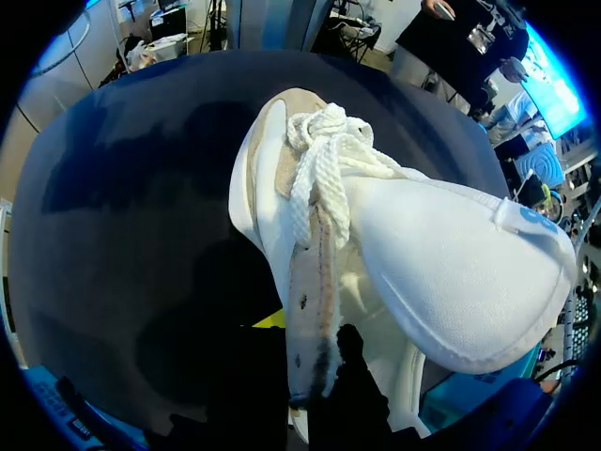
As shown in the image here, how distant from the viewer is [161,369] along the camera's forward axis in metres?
0.134

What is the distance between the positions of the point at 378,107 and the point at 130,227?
40.3 cm

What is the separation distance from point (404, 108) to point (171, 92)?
1.371 feet

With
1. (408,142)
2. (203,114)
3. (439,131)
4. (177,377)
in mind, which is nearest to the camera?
(177,377)

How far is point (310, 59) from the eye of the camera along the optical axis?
277mm

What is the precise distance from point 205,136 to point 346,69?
0.309 metres

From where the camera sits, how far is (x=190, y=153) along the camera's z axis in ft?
0.636

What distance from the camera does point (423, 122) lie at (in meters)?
0.301

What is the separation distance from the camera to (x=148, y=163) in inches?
7.10

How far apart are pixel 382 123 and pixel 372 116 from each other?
0.067 ft

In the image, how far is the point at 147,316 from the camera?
14.7 cm

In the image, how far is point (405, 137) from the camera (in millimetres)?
271

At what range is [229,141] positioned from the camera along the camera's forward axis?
0.206 meters

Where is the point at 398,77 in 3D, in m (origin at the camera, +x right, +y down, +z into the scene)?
(0.248, -0.378, 0.335)

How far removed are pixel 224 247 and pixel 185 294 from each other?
2.46 inches

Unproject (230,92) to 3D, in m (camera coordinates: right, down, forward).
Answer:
(-0.098, -0.199, 0.224)

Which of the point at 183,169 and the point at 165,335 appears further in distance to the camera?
the point at 183,169

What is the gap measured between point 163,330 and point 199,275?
2.92 inches

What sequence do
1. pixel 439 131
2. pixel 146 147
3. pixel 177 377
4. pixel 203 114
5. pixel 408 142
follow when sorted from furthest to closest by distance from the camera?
pixel 439 131
pixel 408 142
pixel 203 114
pixel 146 147
pixel 177 377

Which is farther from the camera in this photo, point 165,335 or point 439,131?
point 439,131

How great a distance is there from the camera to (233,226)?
7.35 inches

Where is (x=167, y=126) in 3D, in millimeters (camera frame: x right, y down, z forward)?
(-174, -138, 195)
